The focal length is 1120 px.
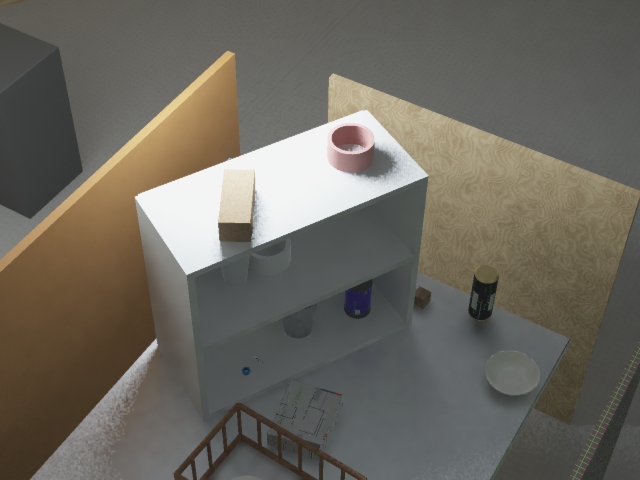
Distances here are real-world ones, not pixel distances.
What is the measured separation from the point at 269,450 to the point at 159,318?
1.158ft

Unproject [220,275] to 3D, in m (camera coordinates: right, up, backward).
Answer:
(-0.201, -0.072, -2.255)

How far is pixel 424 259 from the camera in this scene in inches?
117.63

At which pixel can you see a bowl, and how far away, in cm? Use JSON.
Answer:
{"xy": [512, 372], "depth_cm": 238.3}

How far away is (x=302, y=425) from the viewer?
2.239m

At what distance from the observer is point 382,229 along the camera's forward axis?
2349 mm

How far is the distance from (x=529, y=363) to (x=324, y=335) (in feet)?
1.456

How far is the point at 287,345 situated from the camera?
2.412 metres

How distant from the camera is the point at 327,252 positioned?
2302 millimetres

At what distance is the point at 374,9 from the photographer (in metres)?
4.460

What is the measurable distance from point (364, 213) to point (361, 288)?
16.1 cm

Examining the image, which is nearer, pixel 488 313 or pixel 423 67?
pixel 488 313

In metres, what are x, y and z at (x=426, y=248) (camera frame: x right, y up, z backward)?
(0.282, -0.023, -2.955)

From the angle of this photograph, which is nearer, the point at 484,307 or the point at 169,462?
the point at 169,462

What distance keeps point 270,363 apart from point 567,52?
94.03 inches

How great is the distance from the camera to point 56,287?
2.192 meters

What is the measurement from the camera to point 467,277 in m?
2.942

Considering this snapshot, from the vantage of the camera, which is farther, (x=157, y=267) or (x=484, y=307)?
(x=484, y=307)

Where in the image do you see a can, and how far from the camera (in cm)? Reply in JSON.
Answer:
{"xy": [483, 292], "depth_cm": 241.2}
